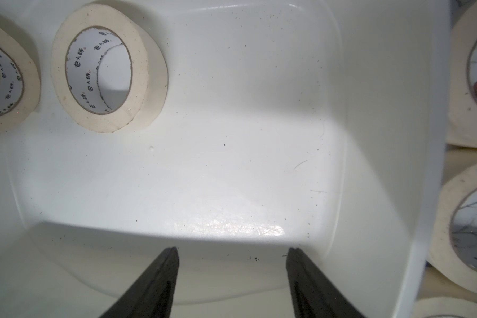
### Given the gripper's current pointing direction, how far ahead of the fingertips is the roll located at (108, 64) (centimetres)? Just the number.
18.3

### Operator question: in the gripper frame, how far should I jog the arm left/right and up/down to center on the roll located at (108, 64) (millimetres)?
160 left, 84 up

